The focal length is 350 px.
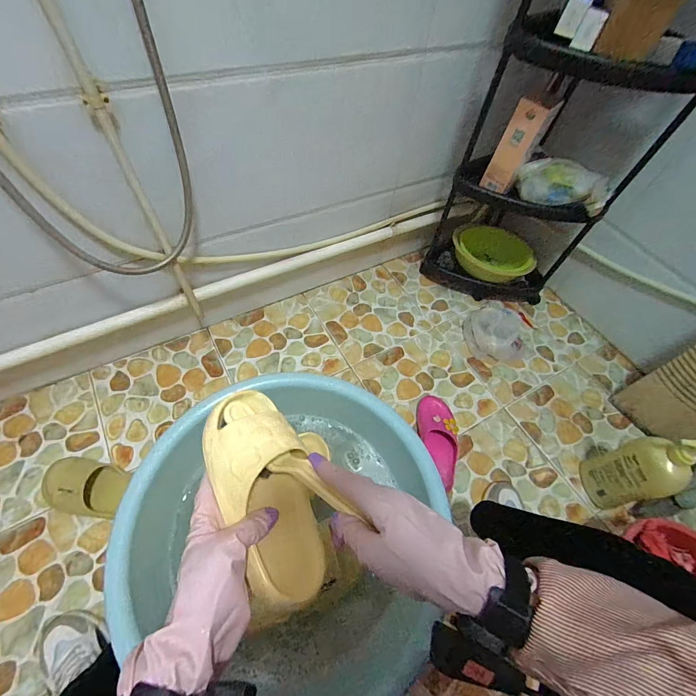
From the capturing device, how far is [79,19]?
0.425 metres

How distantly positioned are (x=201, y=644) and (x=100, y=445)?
2.334ft

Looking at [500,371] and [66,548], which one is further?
[500,371]

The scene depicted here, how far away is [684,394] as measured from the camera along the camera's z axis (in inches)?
34.66

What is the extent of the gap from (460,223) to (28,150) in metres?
0.934

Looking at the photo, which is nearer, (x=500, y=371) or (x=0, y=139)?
(x=0, y=139)

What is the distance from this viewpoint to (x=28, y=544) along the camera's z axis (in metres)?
0.696

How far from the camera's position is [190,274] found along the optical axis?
2.610 ft

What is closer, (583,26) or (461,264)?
(583,26)

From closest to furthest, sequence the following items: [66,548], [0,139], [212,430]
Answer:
[212,430] → [0,139] → [66,548]

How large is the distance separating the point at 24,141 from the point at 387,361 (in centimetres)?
81.8

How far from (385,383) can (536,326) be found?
0.509 metres

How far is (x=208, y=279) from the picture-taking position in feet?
2.754

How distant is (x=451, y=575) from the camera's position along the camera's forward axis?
0.280 metres

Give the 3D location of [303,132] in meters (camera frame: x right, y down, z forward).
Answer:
(-0.097, -0.471, 0.759)

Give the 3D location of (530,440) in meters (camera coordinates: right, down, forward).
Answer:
(0.453, 0.230, 0.864)

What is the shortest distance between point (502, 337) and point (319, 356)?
20.16 inches

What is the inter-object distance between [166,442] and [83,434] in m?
0.482

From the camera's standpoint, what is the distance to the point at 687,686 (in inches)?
8.79

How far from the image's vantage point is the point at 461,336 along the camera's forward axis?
1032 millimetres

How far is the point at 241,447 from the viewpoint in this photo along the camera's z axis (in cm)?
36.7

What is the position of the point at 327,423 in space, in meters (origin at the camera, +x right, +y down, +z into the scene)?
(-0.037, 0.139, 0.639)

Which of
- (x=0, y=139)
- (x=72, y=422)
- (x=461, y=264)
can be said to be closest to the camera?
(x=0, y=139)
